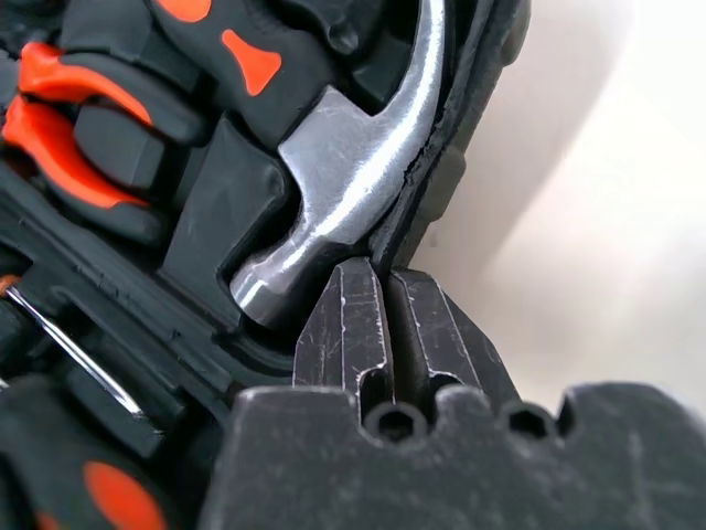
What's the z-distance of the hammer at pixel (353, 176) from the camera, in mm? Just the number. 87
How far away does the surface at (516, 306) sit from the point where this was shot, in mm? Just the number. 126
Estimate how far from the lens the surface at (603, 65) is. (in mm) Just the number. 133
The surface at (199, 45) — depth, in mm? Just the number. 114
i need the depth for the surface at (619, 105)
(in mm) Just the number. 129
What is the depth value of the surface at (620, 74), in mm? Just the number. 131
